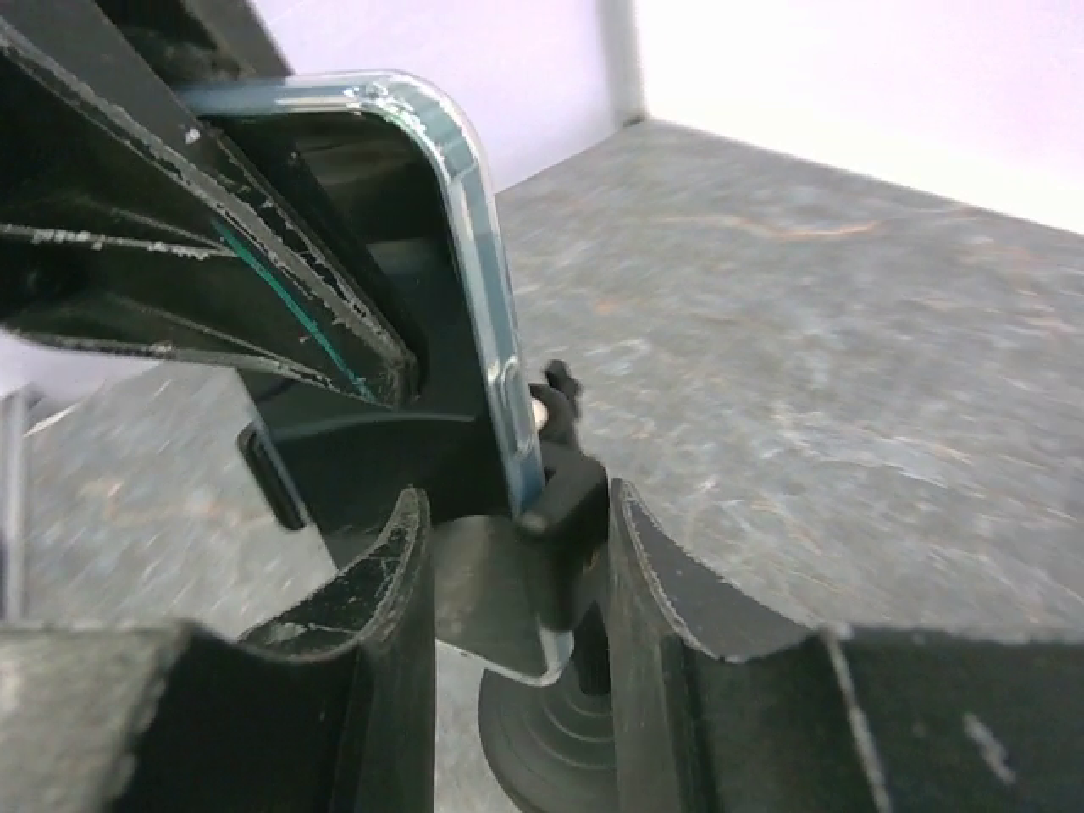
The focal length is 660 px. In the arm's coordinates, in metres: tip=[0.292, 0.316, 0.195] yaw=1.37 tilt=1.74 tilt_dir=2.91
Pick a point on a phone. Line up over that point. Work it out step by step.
Phone: at (329, 114)
Where the gripper would land: (530, 500)
Offset right in the picture: about -0.012 m
Offset up in the picture: about -0.002 m
Picture right, in the arm's axes = (cos(yaw), sin(yaw)) = (cos(1.37), sin(1.37)) = (0.199, 0.980)
Picture up, in the arm's axes = (-sin(yaw), cos(yaw)) = (-0.980, 0.199)
Move = offset right * picture right + offset up * picture up = -0.012 * (0.199, 0.980) + (-0.002) * (-0.980, 0.199) = (0.000, -0.012) m
New position = tip + move = (0.292, 0.316) + (0.000, -0.012) = (0.292, 0.304) m
Distance to move = sqrt(0.000^2 + (-0.012)^2) = 0.012 m
Already lined up (within 0.02 m)? 0.012 < 0.02, so yes
